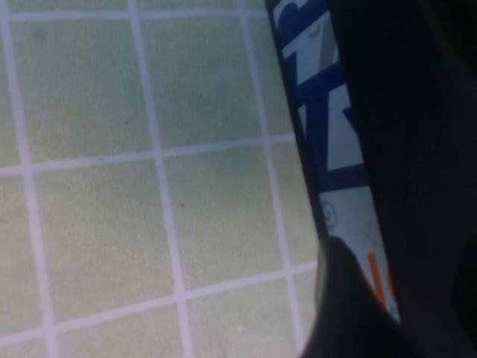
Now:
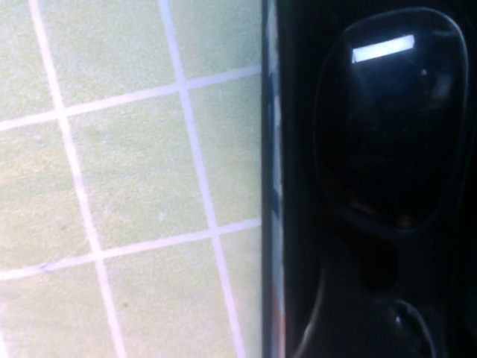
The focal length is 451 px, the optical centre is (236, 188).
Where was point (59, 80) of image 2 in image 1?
out of view
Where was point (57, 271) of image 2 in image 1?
[113, 166]
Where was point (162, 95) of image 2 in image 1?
[224, 16]
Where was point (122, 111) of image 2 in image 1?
[189, 23]
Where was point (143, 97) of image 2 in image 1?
[208, 15]
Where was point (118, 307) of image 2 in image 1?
[173, 208]
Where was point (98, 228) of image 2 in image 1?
[159, 127]
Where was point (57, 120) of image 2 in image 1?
[127, 19]
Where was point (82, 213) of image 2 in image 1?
[144, 110]
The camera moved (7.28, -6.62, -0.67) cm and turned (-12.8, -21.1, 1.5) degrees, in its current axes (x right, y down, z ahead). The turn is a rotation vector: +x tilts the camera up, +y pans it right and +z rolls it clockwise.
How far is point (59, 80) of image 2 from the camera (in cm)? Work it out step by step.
Same point in image 1: out of view, so can't triangulate
Depth by eye ≈ 14.3 cm
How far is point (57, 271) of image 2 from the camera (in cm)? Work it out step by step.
Same point in image 1: (113, 166)
Lens distortion: small
With the camera's turn undone = (113, 166) rotated by (12.8, 21.1, -1.5) degrees = (280, 64)
Shift in x = 280 − 57 = 223 px
Pixels from centre = 280 − 236 = 44 px
Depth = (focal length × move right − pixels from centre × move ahead) ÷ shift = (451 × 7.28 − 44 × (-0.67)) ÷ 223 = (3283.28 − (-29.48)) ÷ 223 = 3312.76 ÷ 223 = 14.9 cm
